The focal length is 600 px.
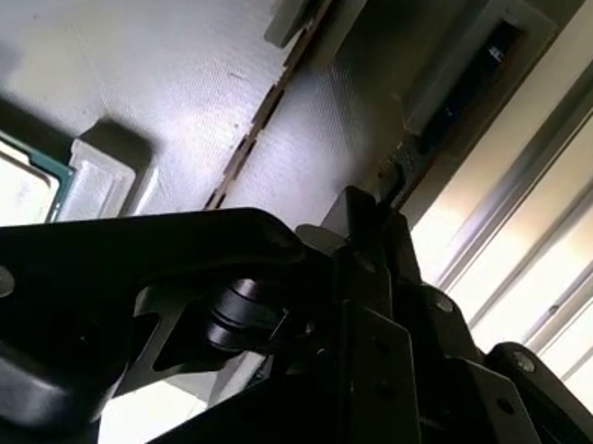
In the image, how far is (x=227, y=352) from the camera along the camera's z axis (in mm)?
114

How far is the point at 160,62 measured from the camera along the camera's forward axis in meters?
0.156

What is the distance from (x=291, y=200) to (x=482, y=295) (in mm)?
66

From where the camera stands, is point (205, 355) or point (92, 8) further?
point (92, 8)

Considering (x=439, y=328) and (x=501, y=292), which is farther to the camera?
(x=501, y=292)

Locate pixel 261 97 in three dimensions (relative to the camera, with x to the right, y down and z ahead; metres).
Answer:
(-0.009, -0.032, 0.157)

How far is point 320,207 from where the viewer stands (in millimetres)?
169

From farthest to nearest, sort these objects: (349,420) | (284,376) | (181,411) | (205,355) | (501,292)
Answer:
1. (181,411)
2. (501,292)
3. (205,355)
4. (284,376)
5. (349,420)

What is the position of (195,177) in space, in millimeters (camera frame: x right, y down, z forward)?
(-28, -12, 169)

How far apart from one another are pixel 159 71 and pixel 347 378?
0.107 meters

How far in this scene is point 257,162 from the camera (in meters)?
0.165

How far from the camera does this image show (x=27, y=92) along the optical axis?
16.4 cm

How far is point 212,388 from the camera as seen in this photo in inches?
7.91

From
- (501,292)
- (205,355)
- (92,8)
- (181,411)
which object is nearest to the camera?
(205,355)

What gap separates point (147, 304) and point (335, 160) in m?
0.084

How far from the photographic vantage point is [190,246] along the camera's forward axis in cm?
9.9

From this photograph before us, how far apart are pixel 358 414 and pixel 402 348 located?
20 millimetres

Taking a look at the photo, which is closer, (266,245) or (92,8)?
(266,245)

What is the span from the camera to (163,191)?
17.2 cm

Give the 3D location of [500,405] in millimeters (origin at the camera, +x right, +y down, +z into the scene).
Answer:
(30, 27, 85)

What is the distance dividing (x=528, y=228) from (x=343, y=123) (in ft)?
0.207

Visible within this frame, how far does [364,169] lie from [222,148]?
1.53 inches

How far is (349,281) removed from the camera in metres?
0.109
